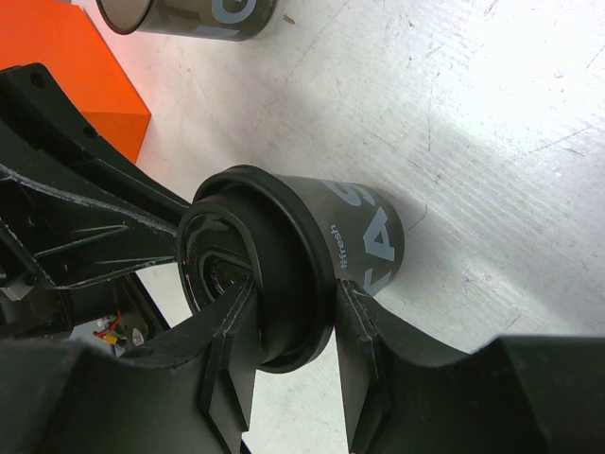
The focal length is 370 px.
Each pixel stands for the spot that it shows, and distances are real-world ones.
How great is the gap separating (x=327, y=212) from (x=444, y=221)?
0.08 metres

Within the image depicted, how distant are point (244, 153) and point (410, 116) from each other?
0.464 ft

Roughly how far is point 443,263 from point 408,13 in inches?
5.22

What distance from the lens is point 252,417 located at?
0.34 meters

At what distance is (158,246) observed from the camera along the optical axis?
0.599 feet

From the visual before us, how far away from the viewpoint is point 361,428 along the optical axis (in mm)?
92

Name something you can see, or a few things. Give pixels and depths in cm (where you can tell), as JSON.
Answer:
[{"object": "lidless see-through cup", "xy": [190, 14]}, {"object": "lid", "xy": [288, 306], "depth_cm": 12.8}]

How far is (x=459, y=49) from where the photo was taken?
0.18m

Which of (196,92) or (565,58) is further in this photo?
(196,92)

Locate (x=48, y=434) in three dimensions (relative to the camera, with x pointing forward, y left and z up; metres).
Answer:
(0.030, 0.020, -0.017)

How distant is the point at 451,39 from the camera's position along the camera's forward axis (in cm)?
18.0

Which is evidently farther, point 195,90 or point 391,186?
point 195,90

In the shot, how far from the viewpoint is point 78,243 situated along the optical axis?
0.598ft

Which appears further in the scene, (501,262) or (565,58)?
(501,262)

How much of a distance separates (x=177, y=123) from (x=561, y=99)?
12.00 inches

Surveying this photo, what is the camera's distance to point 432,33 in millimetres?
186

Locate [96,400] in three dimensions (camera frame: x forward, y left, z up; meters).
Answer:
(0.036, 0.020, -0.017)

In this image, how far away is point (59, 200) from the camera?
174 mm
